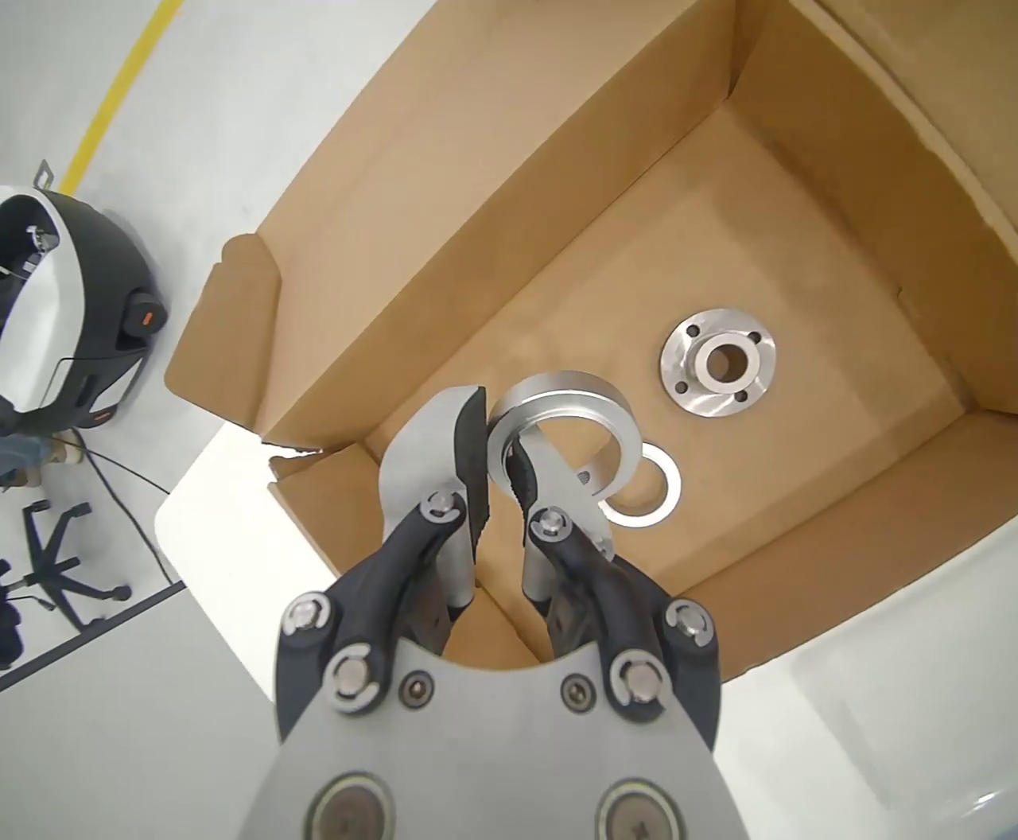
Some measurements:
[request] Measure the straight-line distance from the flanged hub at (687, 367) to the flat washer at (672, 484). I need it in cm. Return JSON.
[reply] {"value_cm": 6.3}
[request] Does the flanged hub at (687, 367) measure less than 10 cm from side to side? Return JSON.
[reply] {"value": true}
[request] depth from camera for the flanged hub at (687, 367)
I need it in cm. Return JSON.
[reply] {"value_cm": 19.3}
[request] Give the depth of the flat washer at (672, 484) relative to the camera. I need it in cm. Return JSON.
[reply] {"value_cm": 20.7}
